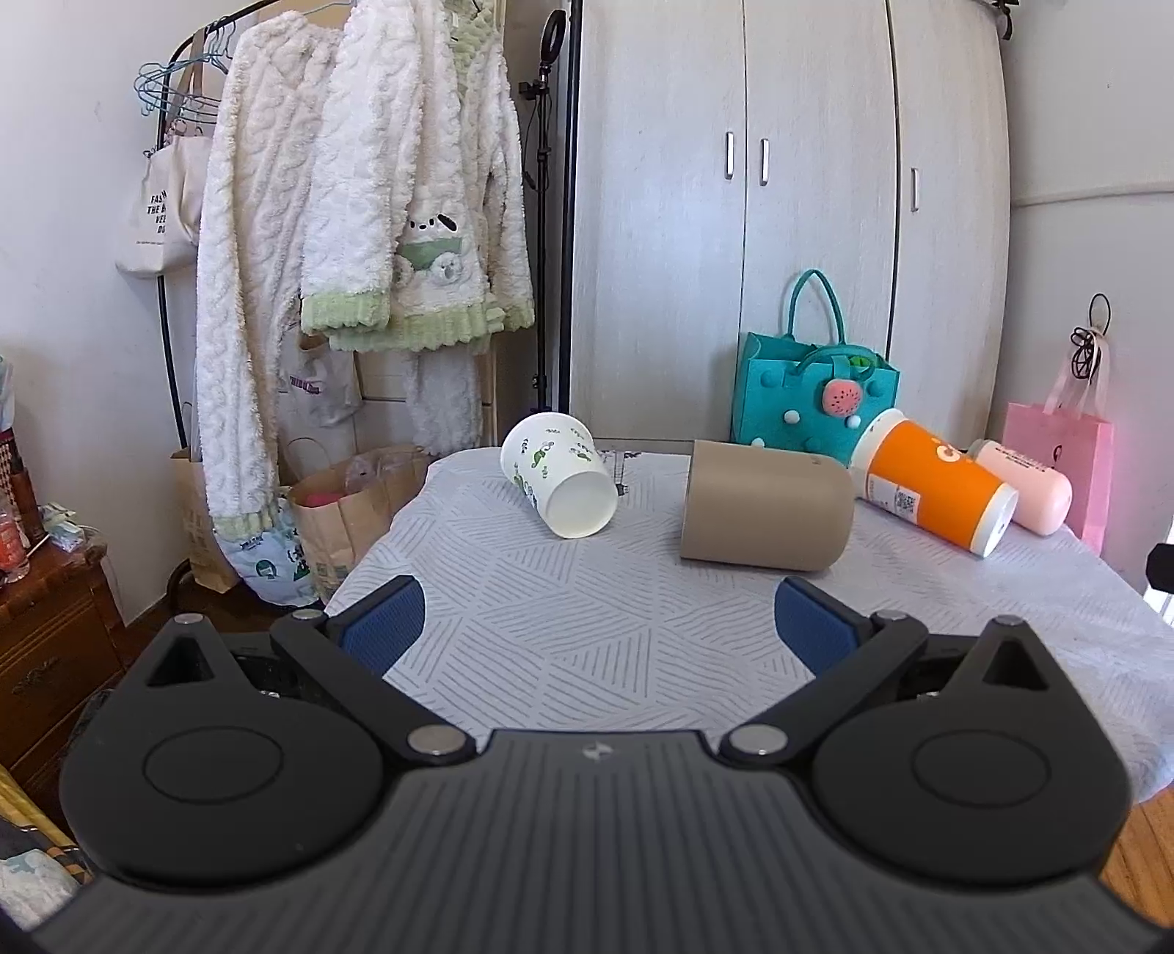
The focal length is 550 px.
Suppose a light puff of air blows the white paper cup seen at (552, 459) slightly toward the camera's right. Do the white paper cup seen at (552, 459) and the orange cup seen at (907, 472) end up closer together or further apart? Answer in JSON.
Answer: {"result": "closer together"}
Suppose each object is pasted where the other one was. Is the orange cup seen at (907, 472) now to the right or left of the white paper cup seen at (552, 459)? Answer in JSON.
Answer: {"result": "left"}
